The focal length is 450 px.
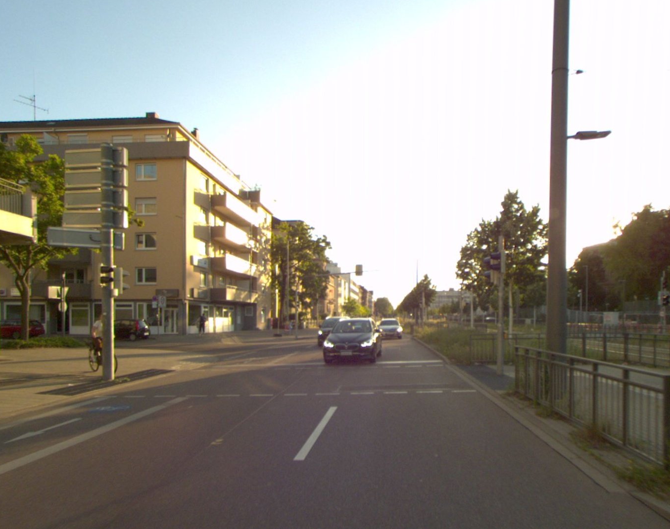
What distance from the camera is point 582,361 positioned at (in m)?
13.2

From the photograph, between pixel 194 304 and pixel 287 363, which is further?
pixel 194 304

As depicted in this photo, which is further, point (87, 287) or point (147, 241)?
point (147, 241)

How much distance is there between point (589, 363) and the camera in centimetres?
1302

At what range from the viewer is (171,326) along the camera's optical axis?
124 ft

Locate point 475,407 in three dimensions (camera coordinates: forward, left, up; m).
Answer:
(7.66, -2.52, -2.55)

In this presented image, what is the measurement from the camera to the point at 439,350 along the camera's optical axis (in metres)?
18.7

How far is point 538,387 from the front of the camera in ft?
22.8

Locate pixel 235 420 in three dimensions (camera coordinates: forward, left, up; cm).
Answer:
(746, 169, -266)

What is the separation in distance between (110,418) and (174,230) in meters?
30.7

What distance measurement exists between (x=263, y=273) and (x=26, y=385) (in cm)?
3978

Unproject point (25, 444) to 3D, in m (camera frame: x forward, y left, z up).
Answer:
(6.40, 4.44, -2.60)

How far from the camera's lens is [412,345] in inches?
929

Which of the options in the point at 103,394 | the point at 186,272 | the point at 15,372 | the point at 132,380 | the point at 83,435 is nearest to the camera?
the point at 83,435

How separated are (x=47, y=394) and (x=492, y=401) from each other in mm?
9883

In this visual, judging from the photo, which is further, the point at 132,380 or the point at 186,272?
the point at 186,272

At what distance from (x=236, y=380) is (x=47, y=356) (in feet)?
34.9

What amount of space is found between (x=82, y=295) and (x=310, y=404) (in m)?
34.3

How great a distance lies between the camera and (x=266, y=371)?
14570 millimetres

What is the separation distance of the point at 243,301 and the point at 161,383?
35.2 meters

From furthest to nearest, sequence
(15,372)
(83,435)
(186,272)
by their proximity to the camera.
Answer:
(186,272)
(15,372)
(83,435)

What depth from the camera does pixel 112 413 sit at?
8.41 metres

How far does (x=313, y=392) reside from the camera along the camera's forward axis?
992 centimetres
